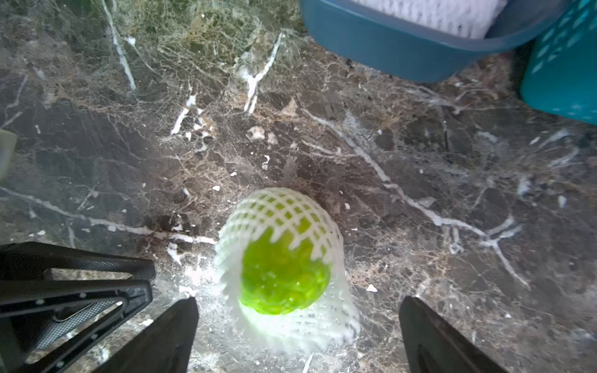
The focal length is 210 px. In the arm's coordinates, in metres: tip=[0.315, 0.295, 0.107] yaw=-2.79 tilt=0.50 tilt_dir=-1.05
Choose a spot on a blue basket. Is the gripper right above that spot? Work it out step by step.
Blue basket: at (419, 53)
Going straight down, the gripper lands at: (300, 290)
Error right in the picture ≈ 0.072 m
Error up in the picture ≈ 0.131 m
Picture right, in the arm's axes = (cos(yaw), sin(yaw)) = (cos(-2.79), sin(-2.79)) = (-0.939, -0.344)
Picture up, in the arm's axes = (-sin(yaw), cos(yaw)) = (0.344, -0.939)
Move = error right · picture right + error up · picture up = 0.072 · (-0.939, -0.344) + 0.131 · (0.344, -0.939) = (-0.023, -0.148) m
Target = tip + move = (0.315, 0.295) + (-0.023, -0.148) = (0.292, 0.147) m
Length of the move = √((-0.023)² + (-0.148)²) = 0.150 m
Lined up (within 0.02 m)? 0.150 ≥ 0.02, so no
